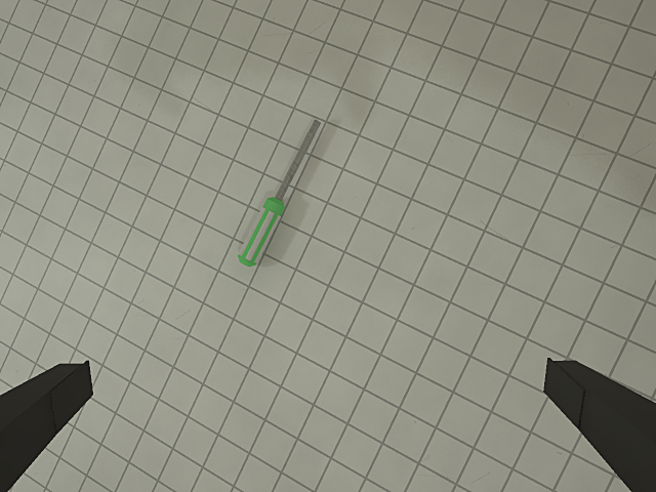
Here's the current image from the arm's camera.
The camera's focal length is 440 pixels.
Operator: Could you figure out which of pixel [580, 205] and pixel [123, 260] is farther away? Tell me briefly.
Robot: Pixel [123, 260] is the more distant one.
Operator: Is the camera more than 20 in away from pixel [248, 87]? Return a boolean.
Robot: False
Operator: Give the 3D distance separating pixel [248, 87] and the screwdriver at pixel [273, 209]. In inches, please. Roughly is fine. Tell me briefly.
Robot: Estimated: 4 in.
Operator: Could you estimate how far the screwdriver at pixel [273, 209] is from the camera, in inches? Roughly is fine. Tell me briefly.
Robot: Around 12 in.
